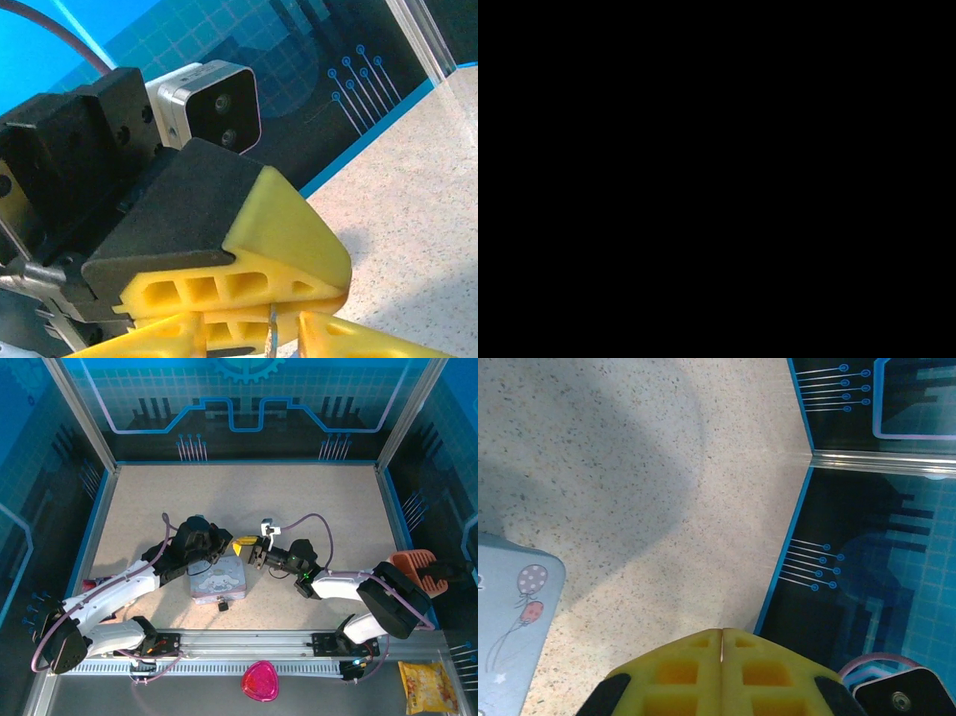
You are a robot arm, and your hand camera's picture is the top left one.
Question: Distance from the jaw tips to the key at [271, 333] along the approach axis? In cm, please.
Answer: ~0.8 cm

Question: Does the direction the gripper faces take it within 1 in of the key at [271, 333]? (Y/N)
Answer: Y

